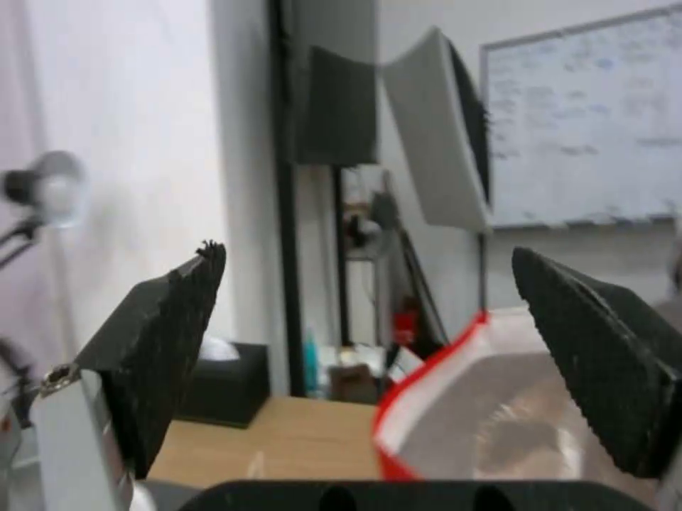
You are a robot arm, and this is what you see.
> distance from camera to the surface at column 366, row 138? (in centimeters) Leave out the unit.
138.5
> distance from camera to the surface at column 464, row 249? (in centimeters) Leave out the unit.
292.2
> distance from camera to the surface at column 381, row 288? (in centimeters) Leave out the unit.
214.7
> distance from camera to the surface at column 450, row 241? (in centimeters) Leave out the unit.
294.3
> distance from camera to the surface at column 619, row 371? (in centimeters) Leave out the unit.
7.7
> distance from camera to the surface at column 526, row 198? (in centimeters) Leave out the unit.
253.4
